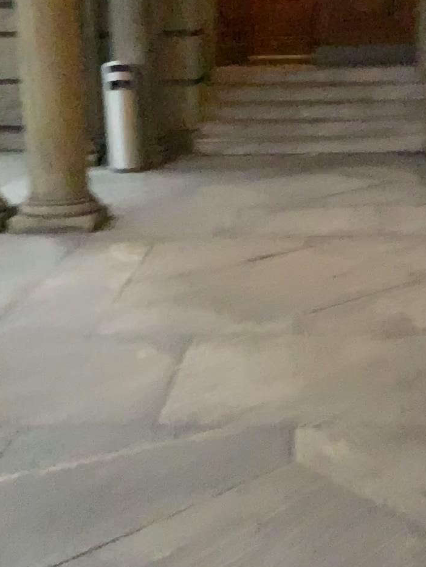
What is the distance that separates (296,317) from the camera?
15.0ft

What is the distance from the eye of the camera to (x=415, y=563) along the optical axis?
2.61 m

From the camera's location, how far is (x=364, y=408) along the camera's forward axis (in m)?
3.58

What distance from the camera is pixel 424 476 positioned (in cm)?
306

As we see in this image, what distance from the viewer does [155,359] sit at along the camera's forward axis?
13.6 feet

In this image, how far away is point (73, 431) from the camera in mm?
3508

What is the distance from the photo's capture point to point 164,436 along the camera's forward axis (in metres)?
3.43
